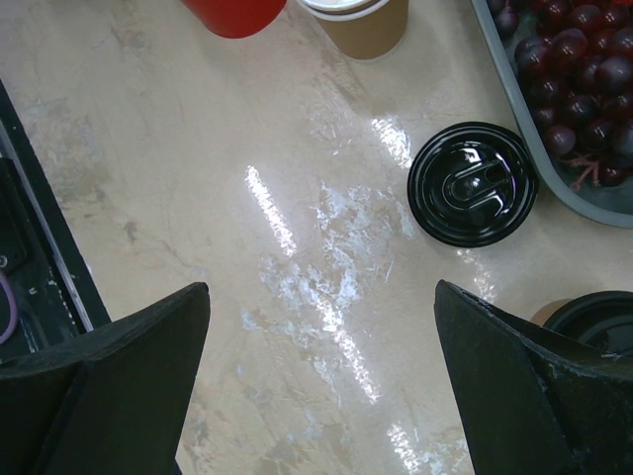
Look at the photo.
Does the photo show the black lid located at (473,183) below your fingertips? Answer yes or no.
No.
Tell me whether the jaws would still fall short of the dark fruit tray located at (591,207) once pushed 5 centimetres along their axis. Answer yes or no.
Yes.
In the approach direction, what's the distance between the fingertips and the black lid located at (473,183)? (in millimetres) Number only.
139
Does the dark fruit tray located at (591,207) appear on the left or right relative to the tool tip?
right
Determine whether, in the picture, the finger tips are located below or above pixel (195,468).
Above.
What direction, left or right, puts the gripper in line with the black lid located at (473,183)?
right
